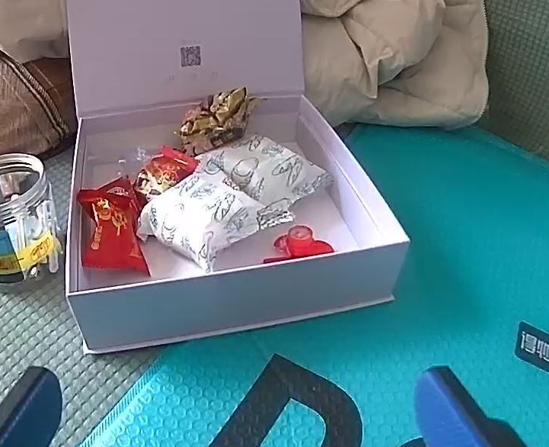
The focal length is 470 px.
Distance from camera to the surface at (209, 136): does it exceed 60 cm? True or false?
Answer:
False
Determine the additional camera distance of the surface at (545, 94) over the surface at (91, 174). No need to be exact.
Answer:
10 cm
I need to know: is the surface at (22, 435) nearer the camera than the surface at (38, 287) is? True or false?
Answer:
True
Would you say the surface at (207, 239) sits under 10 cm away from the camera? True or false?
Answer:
False
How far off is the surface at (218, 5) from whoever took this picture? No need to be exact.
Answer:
41 cm
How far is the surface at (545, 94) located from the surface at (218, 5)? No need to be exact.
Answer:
42 cm
